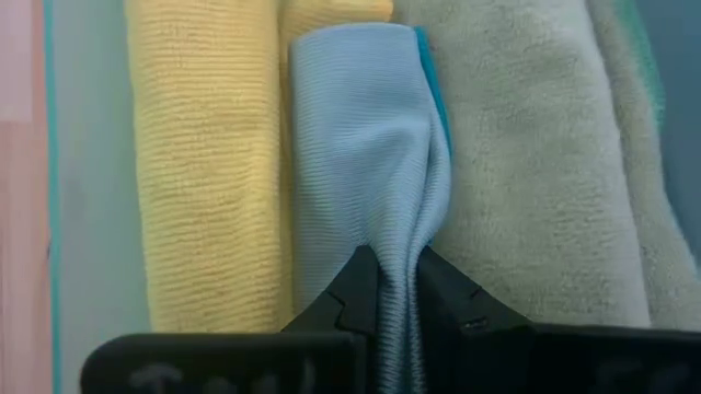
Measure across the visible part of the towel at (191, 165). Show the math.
Real span ≈ 4.1 cm
Edges: (137, 168), (278, 161)
Apparent span = sqrt((278 - 137)^2 + (168 - 161)^2) = 141 px
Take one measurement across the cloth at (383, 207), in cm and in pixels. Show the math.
Real span ≈ 4.8 cm
Edges: (296, 210), (447, 206)
Apparent span = sqrt((447 - 296)^2 + (210 - 206)^2) = 151 px
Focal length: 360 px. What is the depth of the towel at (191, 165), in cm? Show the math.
Distance = focal length * real span / apparent span = 360 * 4.1 / 141 = 10.5 cm
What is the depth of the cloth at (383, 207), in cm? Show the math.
Distance = focal length * real span / apparent span = 360 * 4.8 / 151 = 11.4 cm
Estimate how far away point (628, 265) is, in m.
0.100
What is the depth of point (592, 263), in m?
0.100
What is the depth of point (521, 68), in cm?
11.4
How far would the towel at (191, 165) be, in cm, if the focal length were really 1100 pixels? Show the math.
Distance = focal length * real span / apparent span = 1100 * 4.1 / 141 = 32.0 cm
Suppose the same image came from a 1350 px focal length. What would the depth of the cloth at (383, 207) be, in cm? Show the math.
Distance = focal length * real span / apparent span = 1350 * 4.8 / 151 = 42.9 cm
